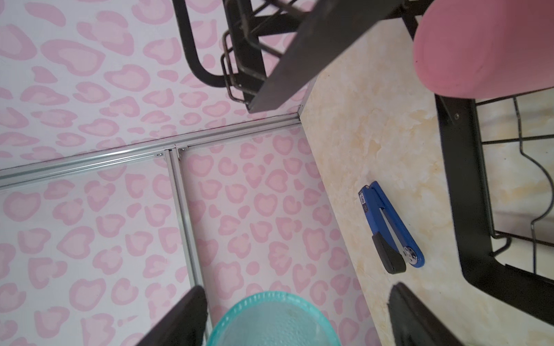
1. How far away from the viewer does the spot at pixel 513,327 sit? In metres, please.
approx. 0.252 metres
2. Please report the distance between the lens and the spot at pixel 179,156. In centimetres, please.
approx. 67.2 centimetres
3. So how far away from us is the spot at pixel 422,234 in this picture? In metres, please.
approx. 0.350 metres
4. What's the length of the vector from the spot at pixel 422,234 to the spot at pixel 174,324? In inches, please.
approx. 15.1 inches
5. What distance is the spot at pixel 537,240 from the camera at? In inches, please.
approx. 7.7 inches
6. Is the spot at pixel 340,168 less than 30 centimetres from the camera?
no
